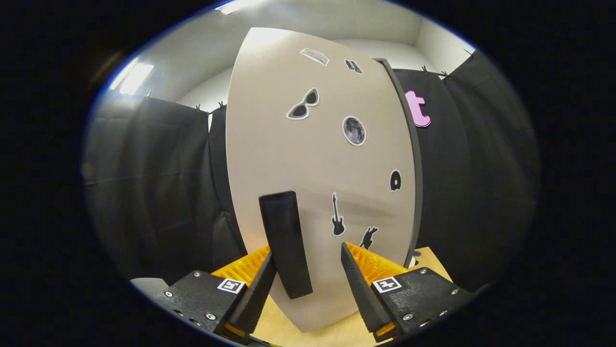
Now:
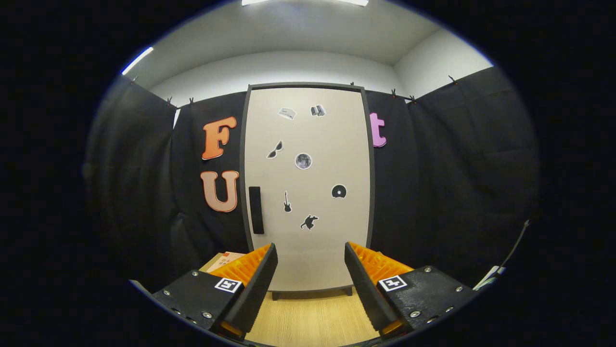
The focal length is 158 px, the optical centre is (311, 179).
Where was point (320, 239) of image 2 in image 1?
hidden
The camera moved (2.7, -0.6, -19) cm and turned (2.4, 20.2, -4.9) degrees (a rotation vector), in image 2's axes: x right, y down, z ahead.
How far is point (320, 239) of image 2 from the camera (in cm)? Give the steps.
Same point in image 1: hidden, so can't triangulate
Depth ≈ 40.5 cm
